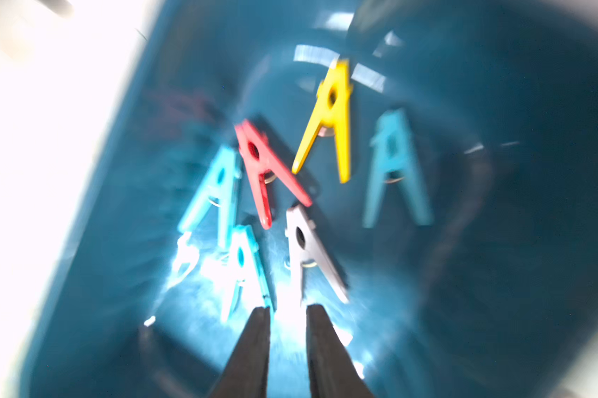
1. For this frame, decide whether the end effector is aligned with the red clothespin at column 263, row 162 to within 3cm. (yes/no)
no
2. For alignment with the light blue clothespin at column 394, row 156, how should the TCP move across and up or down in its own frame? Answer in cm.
It's 5.6cm right and 4.6cm up in the gripper's frame.
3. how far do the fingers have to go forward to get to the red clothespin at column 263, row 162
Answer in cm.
About 6.9cm along the axis.
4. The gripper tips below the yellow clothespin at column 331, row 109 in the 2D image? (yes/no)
Yes.
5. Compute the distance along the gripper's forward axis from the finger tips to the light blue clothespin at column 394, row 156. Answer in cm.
Looks like 6.4cm.
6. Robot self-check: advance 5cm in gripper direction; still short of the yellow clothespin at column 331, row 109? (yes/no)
yes
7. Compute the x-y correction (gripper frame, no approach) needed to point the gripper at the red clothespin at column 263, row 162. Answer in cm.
To line the gripper up with the red clothespin at column 263, row 162 in its own frame, it should move 1.7cm left and 4.0cm up.
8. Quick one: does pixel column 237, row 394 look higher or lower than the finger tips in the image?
In the image, pixel column 237, row 394 appears lower than the finger tips.
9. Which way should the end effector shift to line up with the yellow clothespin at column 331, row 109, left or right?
Should be right.
